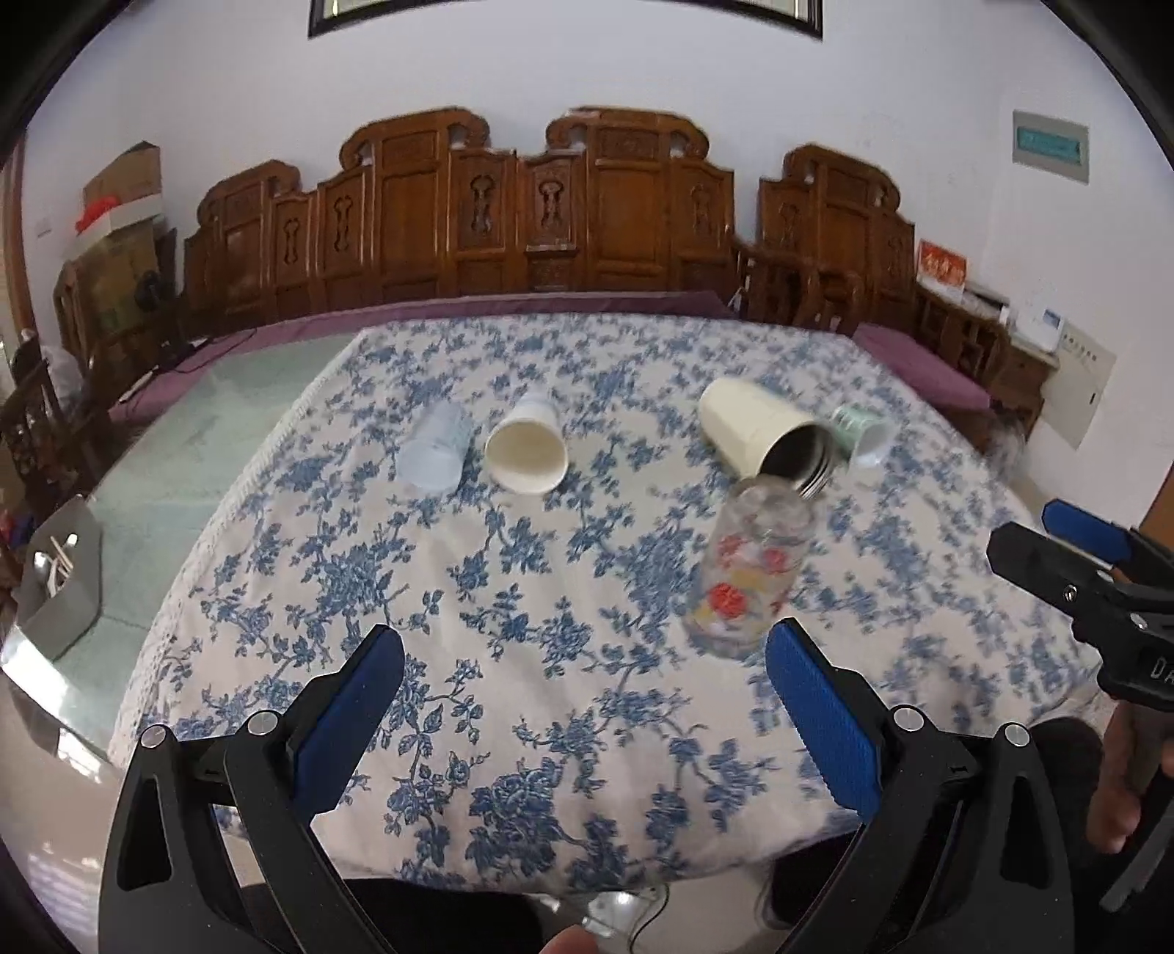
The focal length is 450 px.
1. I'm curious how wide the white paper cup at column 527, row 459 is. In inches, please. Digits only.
2.7
